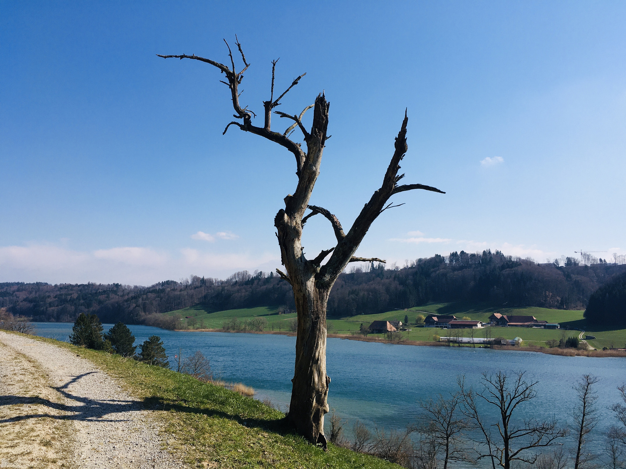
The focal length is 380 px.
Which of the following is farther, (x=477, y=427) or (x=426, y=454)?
(x=477, y=427)

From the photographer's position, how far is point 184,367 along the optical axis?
116ft

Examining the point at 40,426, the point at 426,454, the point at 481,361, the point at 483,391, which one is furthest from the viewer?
the point at 481,361

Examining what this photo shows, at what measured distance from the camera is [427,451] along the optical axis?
23016 millimetres

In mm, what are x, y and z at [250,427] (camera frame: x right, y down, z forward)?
(-1377, 4256, 8383)

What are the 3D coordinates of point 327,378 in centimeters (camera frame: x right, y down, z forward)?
(33, 339, 894)

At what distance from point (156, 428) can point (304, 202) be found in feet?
18.7

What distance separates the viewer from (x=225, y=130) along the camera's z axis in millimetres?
9398

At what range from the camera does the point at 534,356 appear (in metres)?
68.2

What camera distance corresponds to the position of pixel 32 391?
9055 mm

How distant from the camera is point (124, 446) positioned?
6.58 meters

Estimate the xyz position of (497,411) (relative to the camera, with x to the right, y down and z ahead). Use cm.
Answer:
(1577, 1510, 3238)

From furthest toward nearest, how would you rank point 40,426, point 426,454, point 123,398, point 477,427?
point 477,427
point 426,454
point 123,398
point 40,426

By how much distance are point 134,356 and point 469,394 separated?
25.5 m

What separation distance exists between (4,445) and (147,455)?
216 cm

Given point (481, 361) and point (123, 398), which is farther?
point (481, 361)

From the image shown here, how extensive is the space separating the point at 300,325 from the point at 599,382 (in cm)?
5258

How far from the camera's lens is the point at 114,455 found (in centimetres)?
621

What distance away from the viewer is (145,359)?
32.2m

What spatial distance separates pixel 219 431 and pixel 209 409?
1.50 metres

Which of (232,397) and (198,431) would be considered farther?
(232,397)

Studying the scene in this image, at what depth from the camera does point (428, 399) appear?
35.2 m

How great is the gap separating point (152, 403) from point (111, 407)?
906 mm
